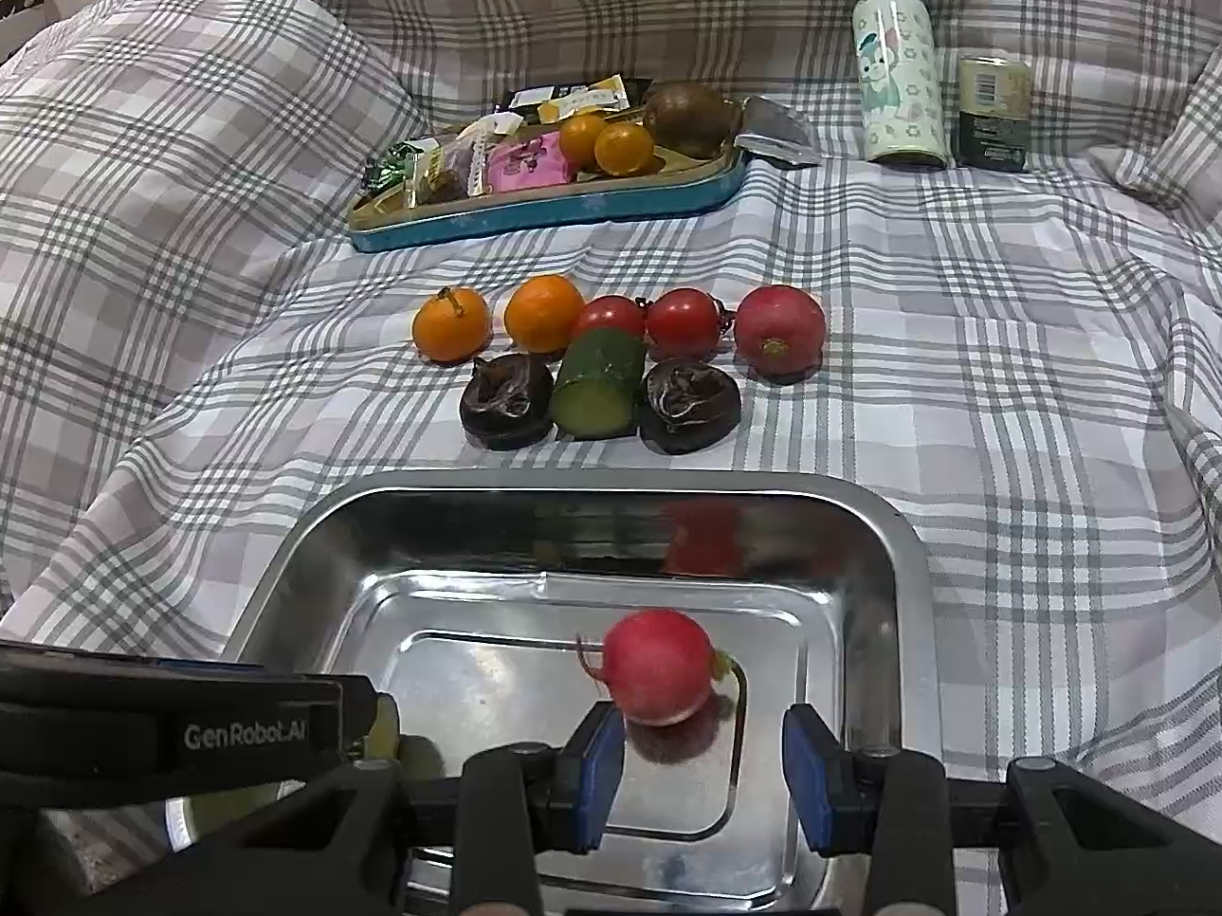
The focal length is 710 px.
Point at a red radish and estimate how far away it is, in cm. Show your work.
Pixel: (780, 324)
Endpoints: (735, 330), (826, 330)
Size in pixels = 826 - 735 = 91 px
Physical size: about 3.9 cm
Distance = focal length * physical size / size in pixels = 710 * 3.9 / 91 = 30.4 cm
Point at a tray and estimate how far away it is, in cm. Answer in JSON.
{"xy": [453, 589], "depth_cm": 27.2}
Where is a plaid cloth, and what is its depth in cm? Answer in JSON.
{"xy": [1143, 379], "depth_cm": 29.0}
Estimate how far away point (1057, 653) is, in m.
0.226
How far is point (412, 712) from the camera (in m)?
0.240
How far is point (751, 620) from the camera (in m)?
0.251
